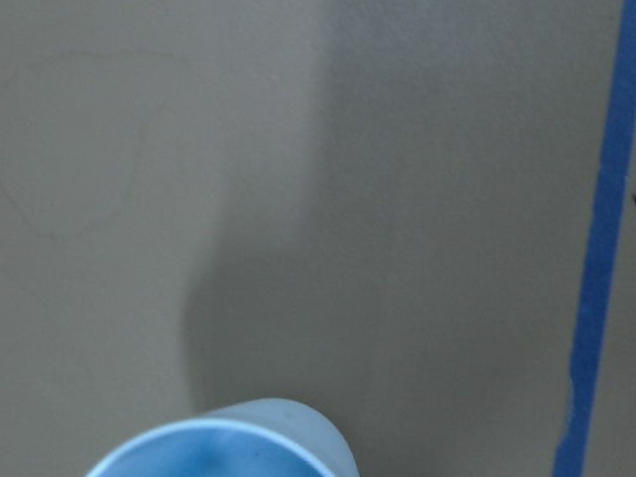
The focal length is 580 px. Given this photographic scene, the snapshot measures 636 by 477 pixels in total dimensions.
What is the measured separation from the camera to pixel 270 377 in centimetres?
21.4

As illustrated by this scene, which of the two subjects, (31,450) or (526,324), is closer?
(526,324)

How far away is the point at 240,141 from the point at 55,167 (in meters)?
0.072

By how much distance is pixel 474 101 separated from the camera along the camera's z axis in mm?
202

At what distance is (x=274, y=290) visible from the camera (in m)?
0.212

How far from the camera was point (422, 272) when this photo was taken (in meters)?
0.207

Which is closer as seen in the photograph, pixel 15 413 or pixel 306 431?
pixel 306 431

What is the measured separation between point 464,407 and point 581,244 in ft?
0.233

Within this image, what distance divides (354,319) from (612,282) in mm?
91

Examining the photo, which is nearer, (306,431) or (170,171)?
(306,431)

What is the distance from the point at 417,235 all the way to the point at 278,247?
51 millimetres

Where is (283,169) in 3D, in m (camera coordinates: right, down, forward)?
(-0.013, -0.025, 0.210)

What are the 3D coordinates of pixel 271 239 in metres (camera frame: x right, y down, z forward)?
(-0.017, 0.000, 0.211)

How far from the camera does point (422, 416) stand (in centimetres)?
20.9

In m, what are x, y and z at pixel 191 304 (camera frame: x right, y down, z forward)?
(-0.047, 0.024, 0.215)

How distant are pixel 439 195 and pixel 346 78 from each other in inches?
2.11

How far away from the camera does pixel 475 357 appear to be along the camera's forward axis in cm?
20.6

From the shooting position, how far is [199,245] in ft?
0.703

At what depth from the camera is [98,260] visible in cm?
21.8

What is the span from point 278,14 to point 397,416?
0.152 metres

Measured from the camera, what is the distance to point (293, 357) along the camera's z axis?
0.698 feet
